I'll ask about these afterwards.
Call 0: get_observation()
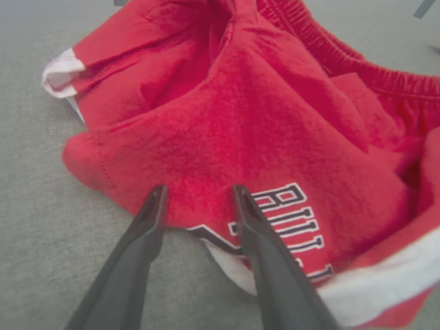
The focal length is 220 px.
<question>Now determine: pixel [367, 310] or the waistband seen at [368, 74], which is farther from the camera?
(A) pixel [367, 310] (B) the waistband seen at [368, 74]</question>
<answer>(B)</answer>
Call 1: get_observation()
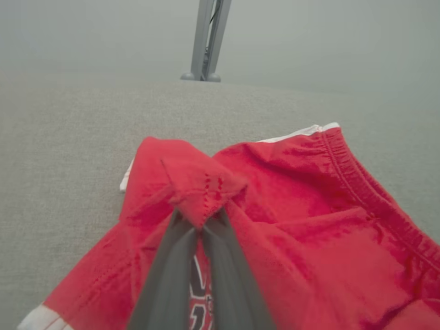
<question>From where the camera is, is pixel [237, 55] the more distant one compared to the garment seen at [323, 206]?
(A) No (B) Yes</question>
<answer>(B)</answer>
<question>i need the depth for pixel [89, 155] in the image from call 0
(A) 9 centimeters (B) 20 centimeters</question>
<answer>(A)</answer>
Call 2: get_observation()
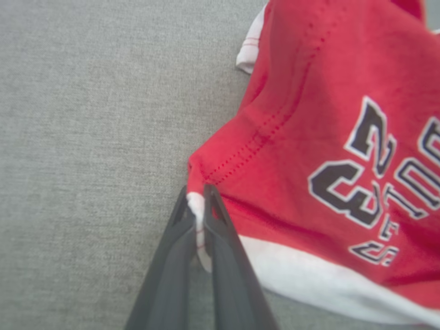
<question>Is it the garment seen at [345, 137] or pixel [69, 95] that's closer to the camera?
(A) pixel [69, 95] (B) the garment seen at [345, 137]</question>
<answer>(B)</answer>
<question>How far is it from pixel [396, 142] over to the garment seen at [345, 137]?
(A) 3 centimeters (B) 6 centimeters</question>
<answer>(A)</answer>
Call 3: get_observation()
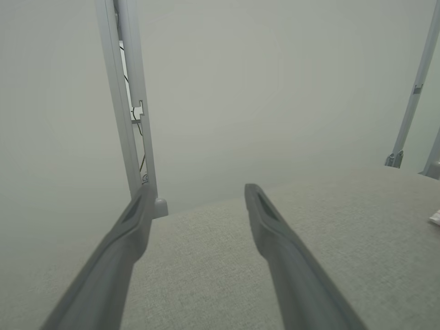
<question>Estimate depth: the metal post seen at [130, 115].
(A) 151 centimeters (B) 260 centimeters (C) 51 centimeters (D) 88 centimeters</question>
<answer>(C)</answer>
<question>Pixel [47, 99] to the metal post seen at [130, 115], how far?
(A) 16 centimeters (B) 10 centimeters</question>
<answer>(A)</answer>
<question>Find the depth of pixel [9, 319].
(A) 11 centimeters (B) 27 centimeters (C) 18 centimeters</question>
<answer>(C)</answer>
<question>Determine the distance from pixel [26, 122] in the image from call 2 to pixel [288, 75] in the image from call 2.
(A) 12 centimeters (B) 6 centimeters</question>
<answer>(A)</answer>
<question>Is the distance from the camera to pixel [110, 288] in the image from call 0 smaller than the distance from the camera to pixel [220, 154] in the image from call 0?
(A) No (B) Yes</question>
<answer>(B)</answer>
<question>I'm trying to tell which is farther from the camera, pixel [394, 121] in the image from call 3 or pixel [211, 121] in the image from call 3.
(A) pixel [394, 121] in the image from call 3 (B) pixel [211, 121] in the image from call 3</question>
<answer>(A)</answer>
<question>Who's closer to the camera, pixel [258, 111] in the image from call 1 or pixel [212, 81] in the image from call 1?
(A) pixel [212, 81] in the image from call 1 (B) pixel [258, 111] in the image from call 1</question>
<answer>(B)</answer>
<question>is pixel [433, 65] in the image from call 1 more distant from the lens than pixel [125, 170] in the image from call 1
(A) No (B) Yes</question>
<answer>(B)</answer>
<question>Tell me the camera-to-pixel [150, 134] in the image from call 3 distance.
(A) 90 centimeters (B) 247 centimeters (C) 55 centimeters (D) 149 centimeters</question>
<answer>(C)</answer>
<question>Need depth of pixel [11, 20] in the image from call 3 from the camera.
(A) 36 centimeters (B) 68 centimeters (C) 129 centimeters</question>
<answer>(A)</answer>
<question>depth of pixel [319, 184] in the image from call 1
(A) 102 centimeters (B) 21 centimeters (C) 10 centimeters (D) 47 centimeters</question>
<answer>(B)</answer>
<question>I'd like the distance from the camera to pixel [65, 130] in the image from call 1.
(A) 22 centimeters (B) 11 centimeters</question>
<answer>(A)</answer>
